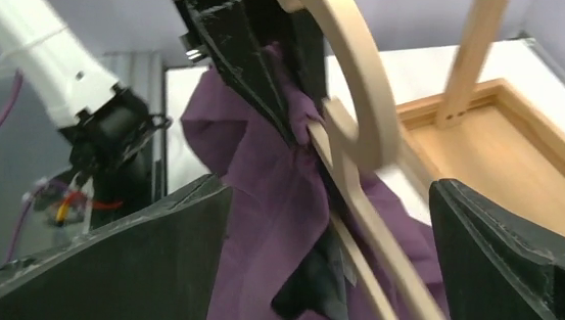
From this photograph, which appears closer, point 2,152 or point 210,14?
point 210,14

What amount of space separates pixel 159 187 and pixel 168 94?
187 millimetres

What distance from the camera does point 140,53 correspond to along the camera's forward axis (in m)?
0.785

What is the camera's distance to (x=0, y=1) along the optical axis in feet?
1.372

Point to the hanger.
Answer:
(345,60)

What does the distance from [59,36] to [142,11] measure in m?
0.297

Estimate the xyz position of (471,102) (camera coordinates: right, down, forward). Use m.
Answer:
(0.305, -0.092, 0.677)

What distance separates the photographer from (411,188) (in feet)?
1.969

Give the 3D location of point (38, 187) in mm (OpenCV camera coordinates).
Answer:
(-306, 33, 599)

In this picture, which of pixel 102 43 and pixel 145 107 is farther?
pixel 102 43

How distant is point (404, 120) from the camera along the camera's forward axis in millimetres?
643

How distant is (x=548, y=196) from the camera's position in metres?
0.584

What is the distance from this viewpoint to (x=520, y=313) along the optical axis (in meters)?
0.076

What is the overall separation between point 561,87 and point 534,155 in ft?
0.716

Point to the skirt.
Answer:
(253,193)

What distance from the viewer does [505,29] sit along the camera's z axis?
88.4 cm

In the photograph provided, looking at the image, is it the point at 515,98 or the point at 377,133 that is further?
the point at 515,98

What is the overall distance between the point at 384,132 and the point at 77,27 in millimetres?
736

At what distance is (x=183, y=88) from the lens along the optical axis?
0.735m
